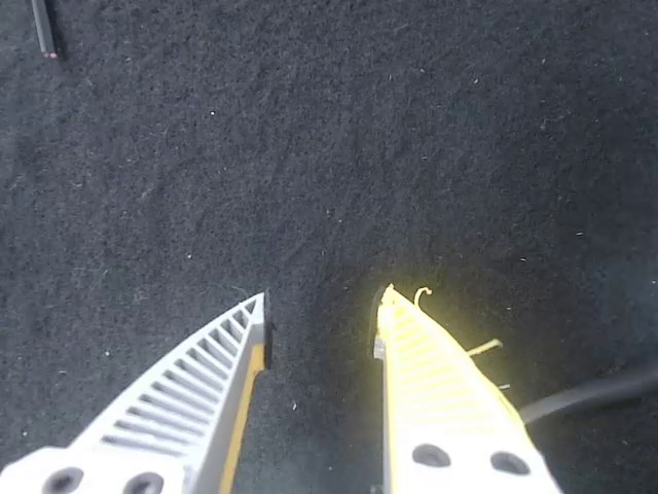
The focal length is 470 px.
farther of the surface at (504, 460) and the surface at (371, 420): The surface at (371, 420).
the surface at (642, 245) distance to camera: 15 cm.
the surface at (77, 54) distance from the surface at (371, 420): 17 cm.
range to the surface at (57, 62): 17 cm.
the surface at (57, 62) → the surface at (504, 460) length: 19 cm.
